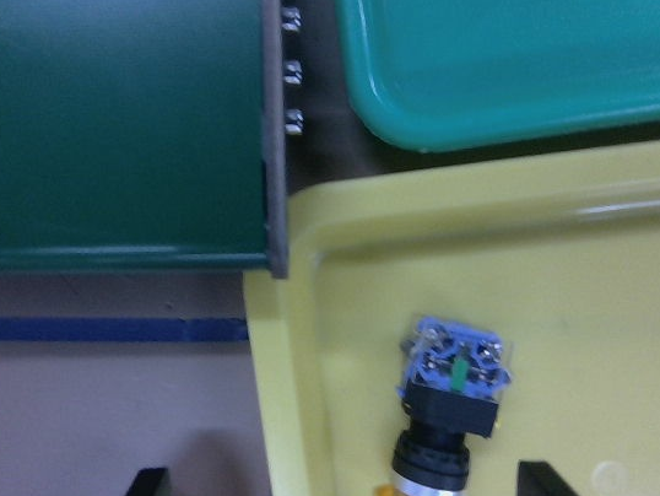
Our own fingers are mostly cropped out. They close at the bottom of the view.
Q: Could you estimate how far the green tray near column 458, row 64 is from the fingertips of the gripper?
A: about 16.0 cm
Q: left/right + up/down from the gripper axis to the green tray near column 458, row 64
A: 5.0 cm right, 13.1 cm up
